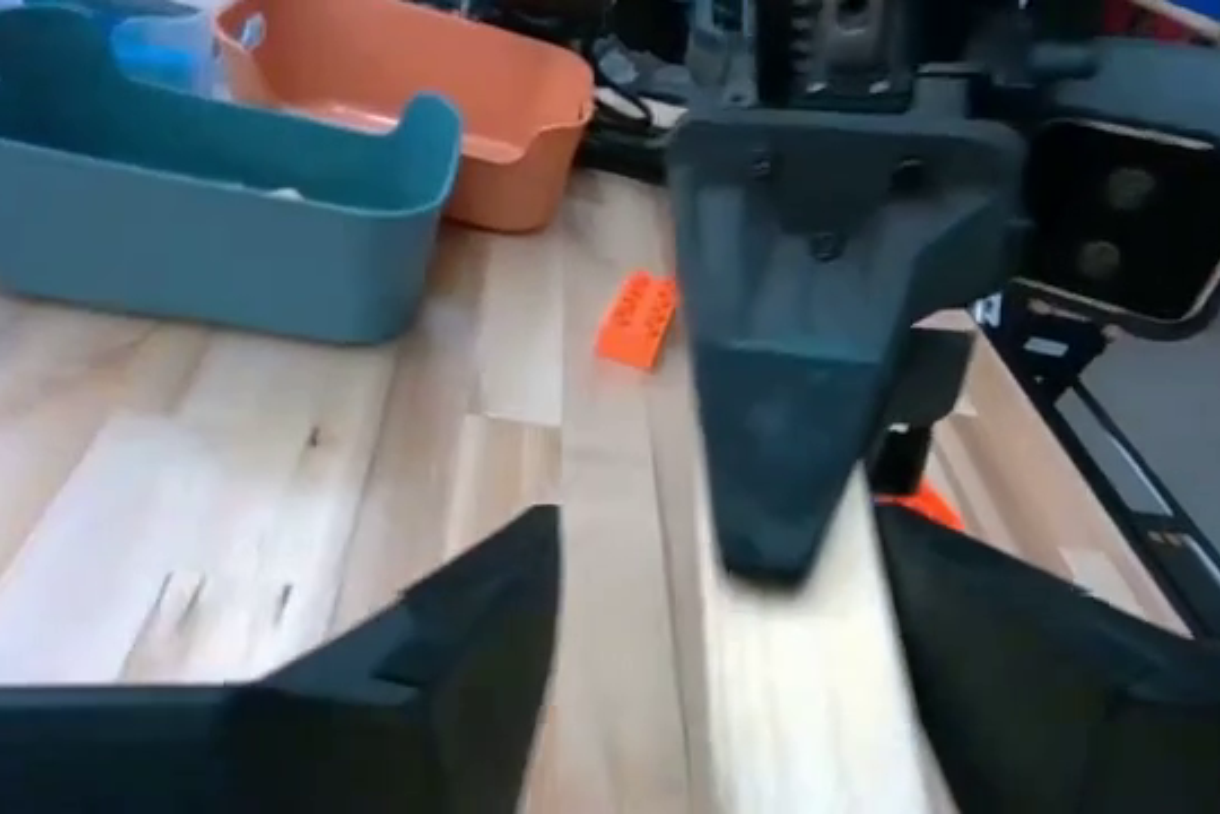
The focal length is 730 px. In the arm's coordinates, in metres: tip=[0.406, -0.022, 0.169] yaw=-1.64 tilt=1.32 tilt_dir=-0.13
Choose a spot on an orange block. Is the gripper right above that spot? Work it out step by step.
Orange block: pixel (642, 313)
Where the gripper would land: (714, 542)
Gap right in the picture ≈ 0.013 m, after correcting for the viewing angle (in raw pixels, the point is left of the landing spot)
Gap up in the picture ≈ 0.287 m
Picture right, in the arm's axes = (cos(yaw), sin(yaw)) = (cos(-1.64), sin(-1.64)) = (-0.069, -0.998)
Picture up, in the arm's axes = (-sin(yaw), cos(yaw)) = (0.998, -0.069)
Move = gap right × picture right + gap up × picture up = 0.013 × (-0.069, -0.998) + 0.287 × (0.998, -0.069) = (0.286, -0.033) m
New position = tip + move = (0.406, -0.022) + (0.286, -0.033) = (0.692, -0.055) m
Length of the move = √(0.286² + (-0.033)²) = 0.288 m
Lined up (within 0.02 m)? 0.288 ≥ 0.02, so no
